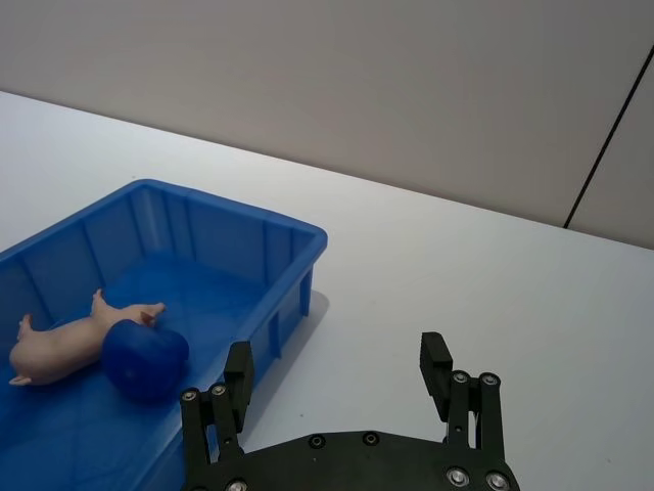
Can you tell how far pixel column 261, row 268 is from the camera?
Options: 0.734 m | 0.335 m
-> 0.335 m
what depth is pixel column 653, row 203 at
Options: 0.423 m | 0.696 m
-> 0.423 m
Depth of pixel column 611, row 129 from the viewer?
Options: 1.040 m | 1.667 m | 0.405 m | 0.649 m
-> 0.405 m
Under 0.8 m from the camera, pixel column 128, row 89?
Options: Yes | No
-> Yes
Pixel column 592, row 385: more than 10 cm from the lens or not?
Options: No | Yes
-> Yes
